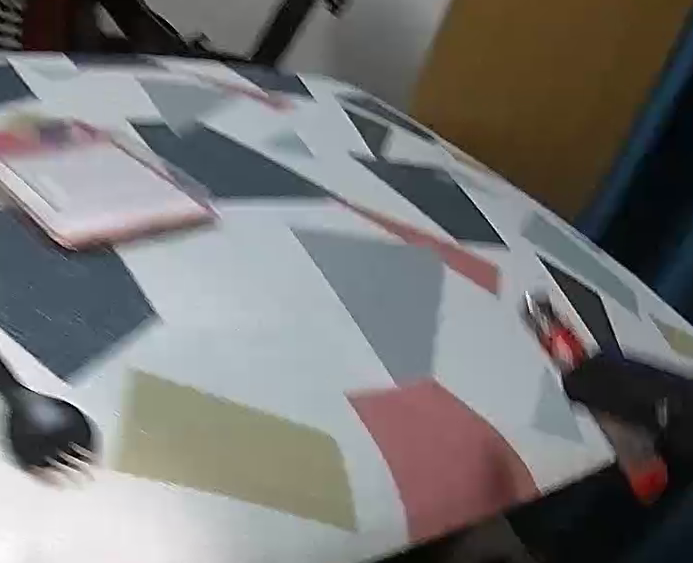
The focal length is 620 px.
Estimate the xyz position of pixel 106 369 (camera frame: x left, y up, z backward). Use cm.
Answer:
(9.0, -3.1, -21.7)

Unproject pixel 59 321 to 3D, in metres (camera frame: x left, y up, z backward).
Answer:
(0.115, -0.013, -0.230)

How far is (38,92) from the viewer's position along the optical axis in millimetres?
453

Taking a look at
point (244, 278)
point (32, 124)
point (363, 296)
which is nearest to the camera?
point (244, 278)

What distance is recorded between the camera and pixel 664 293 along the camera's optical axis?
746 millimetres

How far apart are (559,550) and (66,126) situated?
2.455 feet

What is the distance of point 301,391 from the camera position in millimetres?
247

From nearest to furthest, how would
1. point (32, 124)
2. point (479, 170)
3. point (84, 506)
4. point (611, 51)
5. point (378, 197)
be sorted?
point (84, 506)
point (32, 124)
point (378, 197)
point (479, 170)
point (611, 51)

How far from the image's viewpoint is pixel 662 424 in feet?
0.58

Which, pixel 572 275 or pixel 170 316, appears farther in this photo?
pixel 572 275

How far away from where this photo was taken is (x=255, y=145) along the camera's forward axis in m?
0.47

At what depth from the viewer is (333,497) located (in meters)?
0.21

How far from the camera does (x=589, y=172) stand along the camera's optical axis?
81.7 cm

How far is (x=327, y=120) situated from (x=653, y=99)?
0.47 metres

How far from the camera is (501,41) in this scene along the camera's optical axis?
76.5 centimetres

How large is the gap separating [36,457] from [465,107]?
758 mm

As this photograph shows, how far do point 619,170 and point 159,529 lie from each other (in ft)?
2.59

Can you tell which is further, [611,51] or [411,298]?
[611,51]

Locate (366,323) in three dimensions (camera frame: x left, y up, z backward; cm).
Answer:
(-1.0, -2.1, -30.8)

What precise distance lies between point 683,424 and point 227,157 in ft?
1.15

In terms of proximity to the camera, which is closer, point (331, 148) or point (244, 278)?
point (244, 278)

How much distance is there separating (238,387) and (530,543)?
72.1cm

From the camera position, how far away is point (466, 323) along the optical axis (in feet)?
1.15
